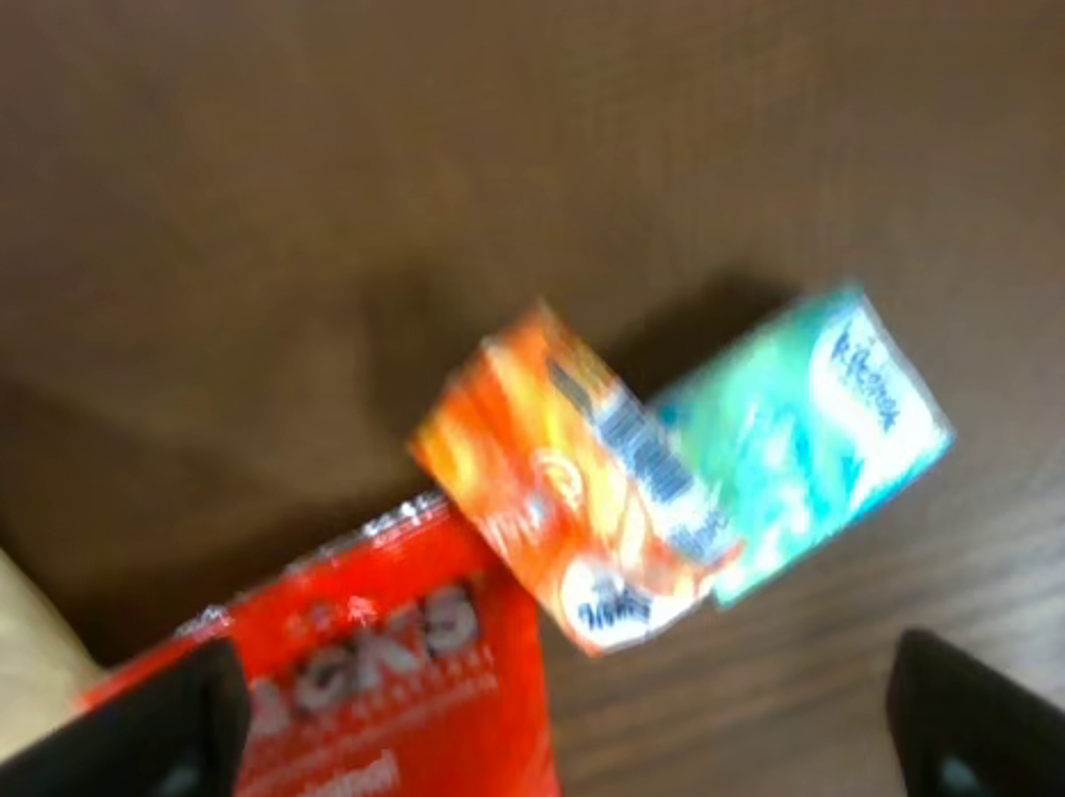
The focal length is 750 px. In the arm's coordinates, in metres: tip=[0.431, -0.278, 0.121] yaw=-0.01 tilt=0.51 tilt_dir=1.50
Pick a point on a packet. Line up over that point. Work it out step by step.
Packet: pixel (803, 421)
Going straight down, the gripper lands at: (556, 569)
Gap right in the picture ~ 0.064 m
Gap up in the picture ~ 0.037 m
Picture right, in the arm's axes = (cos(yaw), sin(yaw)) = (cos(-0.01), sin(-0.01)) = (1.000, -0.010)
Picture up, in the arm's axes = (-sin(yaw), cos(yaw)) = (0.010, 1.000)
Move = gap right * picture right + gap up * picture up = 0.064 * (1.000, -0.010) + 0.037 * (0.010, 1.000) = (0.064, 0.036) m
Target = tip + move = (0.431, -0.278) + (0.064, 0.036) = (0.495, -0.242) m
Length of the move = sqrt(0.064**2 + 0.036**2) = 0.073 m
Lined up to begin with (within 0.02 m)? 0.073 >= 0.02, so no
